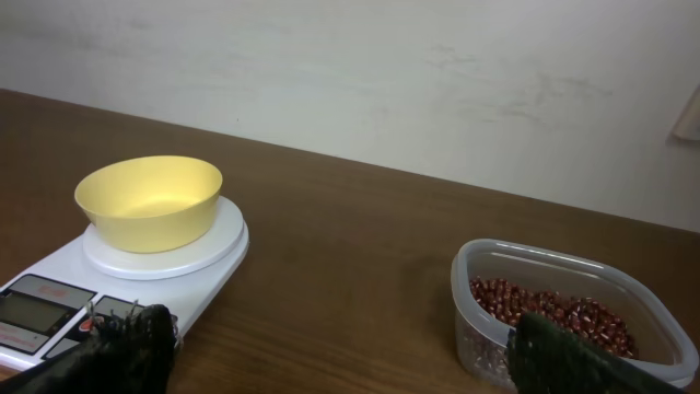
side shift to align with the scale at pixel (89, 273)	Left: 22.1 cm.
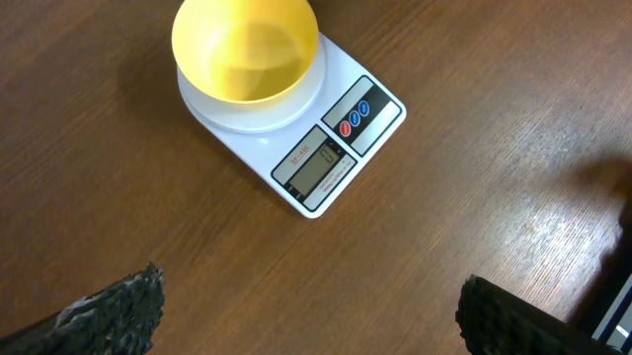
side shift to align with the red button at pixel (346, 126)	Right: 3.0 cm.
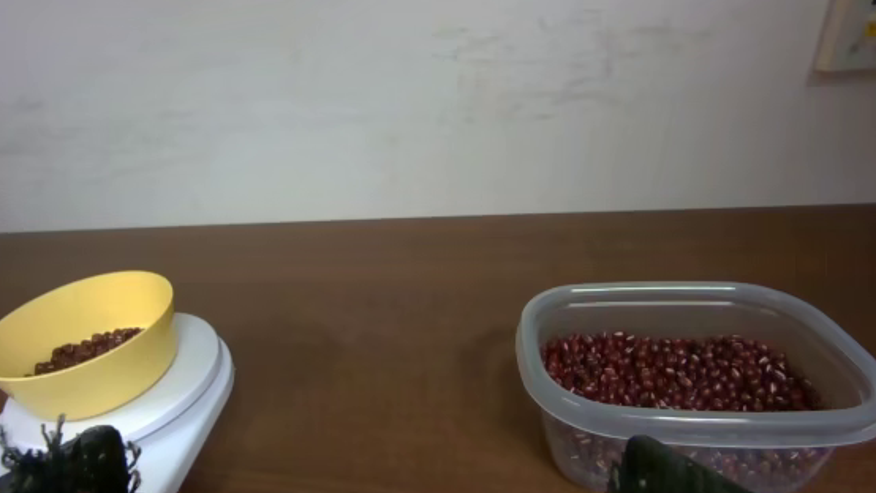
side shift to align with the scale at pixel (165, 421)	Left: 13.2 cm.
